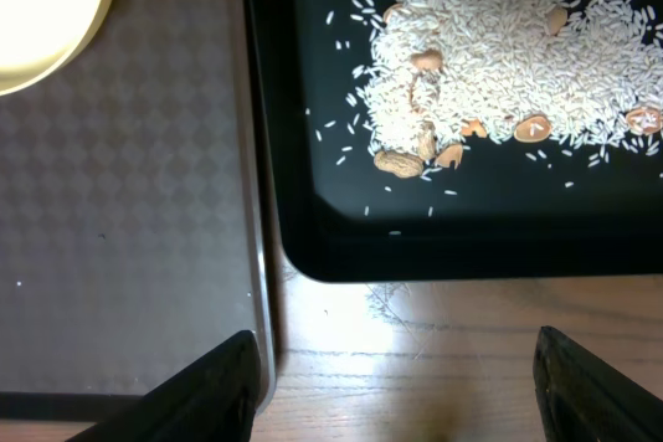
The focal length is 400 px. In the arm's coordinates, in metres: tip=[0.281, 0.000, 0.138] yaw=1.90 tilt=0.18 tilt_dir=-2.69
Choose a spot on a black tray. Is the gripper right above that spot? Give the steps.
Black tray: pixel (628, 224)
Where the gripper would land: (395, 212)
Gap right in the picture ≈ 0.138 m
Gap up in the picture ≈ -0.005 m
Picture right, in the arm's axes = (cos(yaw), sin(yaw)) = (cos(1.90), sin(1.90)) = (-0.323, 0.946)
Picture up, in the arm's axes = (-sin(yaw), cos(yaw)) = (-0.946, -0.323)
Move = gap right × picture right + gap up × picture up = 0.138 × (-0.323, 0.946) + (-0.005) × (-0.946, -0.323) = (-0.040, 0.132) m
Goal = tip + move = (0.281, 0.000) + (-0.040, 0.132) = (0.241, 0.132) m
Length of the move = √((-0.040)² + 0.132²) = 0.138 m
Lined up (within 0.02 m)? 0.138 ≥ 0.02, so no
